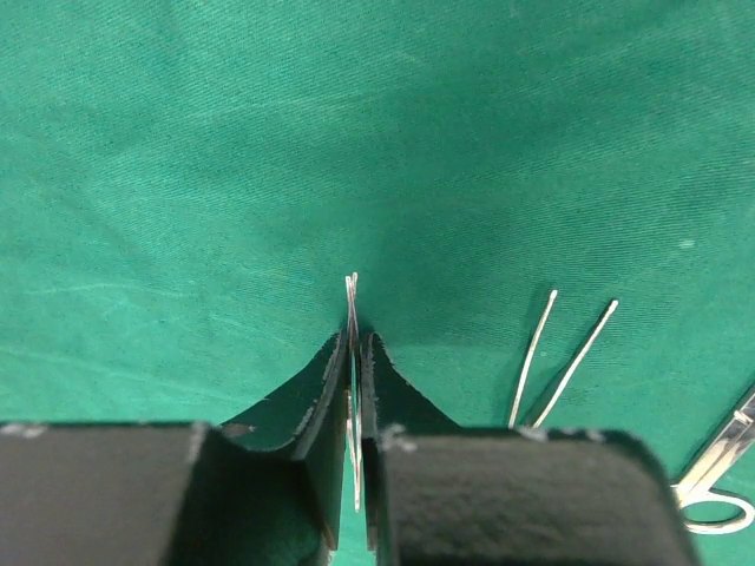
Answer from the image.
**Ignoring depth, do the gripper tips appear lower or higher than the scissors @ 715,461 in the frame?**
In the frame, the gripper tips appear higher than the scissors @ 715,461.

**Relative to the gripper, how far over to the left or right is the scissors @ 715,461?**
It comes to 4.8 in right.

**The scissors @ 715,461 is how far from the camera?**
Estimated at 6.1 in.

